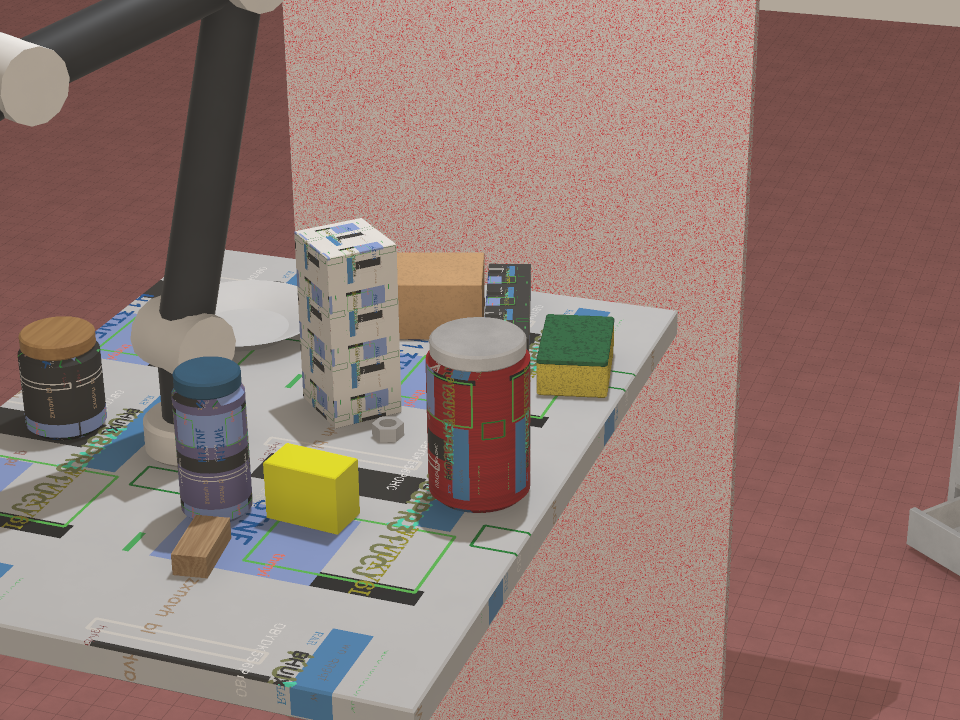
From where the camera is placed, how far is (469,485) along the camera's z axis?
1.696m

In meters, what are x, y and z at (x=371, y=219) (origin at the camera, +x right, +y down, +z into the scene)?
(-0.135, -0.175, 2.483)

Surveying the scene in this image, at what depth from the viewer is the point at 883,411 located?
381.8 centimetres

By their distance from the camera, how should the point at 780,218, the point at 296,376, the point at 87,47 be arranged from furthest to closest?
the point at 780,218
the point at 296,376
the point at 87,47

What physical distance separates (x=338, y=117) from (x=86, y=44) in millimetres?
847

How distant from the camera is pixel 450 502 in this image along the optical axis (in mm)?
1712

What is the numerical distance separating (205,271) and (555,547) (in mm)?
970

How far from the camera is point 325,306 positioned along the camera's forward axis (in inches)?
71.32

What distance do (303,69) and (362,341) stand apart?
2.269 ft

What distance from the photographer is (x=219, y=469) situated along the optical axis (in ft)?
5.489

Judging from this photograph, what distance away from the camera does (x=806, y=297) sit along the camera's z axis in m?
4.306

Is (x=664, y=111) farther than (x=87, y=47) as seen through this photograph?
Yes

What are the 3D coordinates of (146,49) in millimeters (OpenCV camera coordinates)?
(-1007, -938, 6013)

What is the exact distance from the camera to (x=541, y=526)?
1711mm

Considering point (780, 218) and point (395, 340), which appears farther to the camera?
point (780, 218)

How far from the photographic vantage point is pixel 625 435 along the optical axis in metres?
2.487

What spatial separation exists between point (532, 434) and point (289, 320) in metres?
0.350
